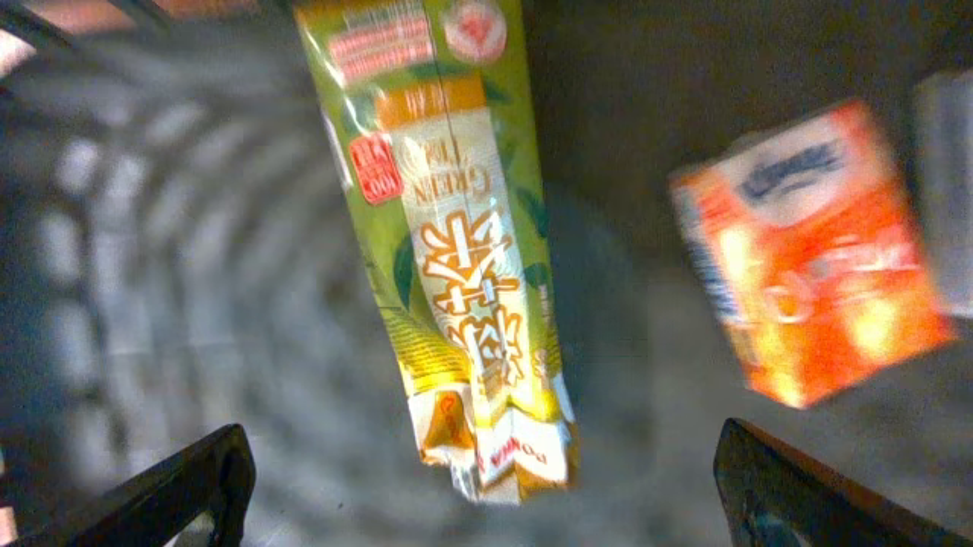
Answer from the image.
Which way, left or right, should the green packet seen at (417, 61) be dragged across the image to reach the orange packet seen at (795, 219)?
Right
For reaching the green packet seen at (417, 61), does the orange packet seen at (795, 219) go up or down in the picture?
Up
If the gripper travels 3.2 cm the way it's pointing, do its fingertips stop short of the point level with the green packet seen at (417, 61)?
Yes
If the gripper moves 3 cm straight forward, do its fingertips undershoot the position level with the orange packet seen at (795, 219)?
Yes
